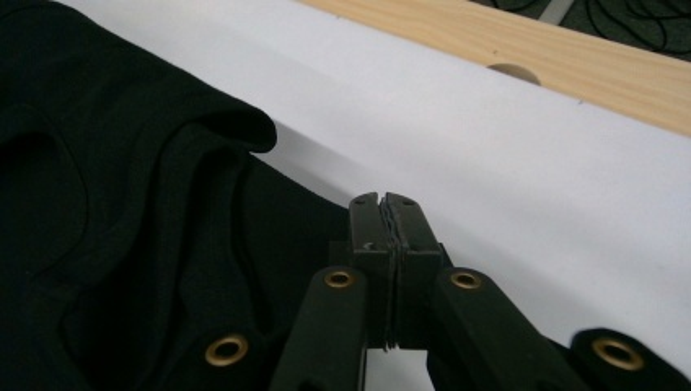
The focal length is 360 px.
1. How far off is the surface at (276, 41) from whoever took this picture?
roughly 297 millimeters
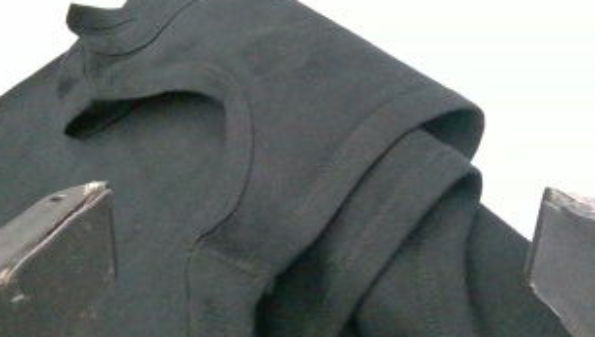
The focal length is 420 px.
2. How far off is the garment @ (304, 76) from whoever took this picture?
roughly 196 millimeters
